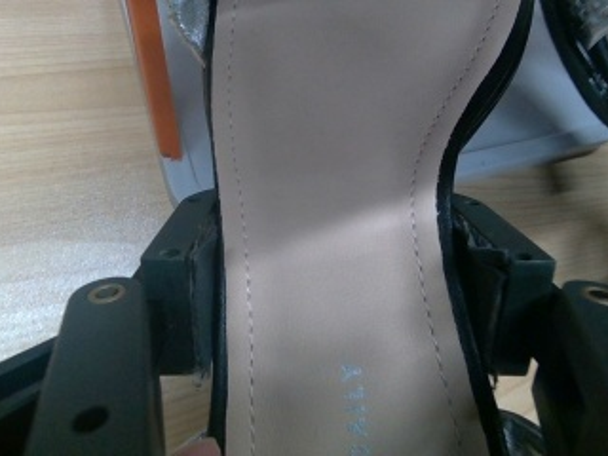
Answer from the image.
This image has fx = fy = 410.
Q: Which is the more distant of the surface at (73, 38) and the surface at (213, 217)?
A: surface at (73, 38)
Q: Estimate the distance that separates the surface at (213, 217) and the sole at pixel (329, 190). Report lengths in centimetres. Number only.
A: 2.6
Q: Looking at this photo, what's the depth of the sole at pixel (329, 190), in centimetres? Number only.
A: 8.9
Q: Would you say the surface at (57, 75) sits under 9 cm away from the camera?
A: no
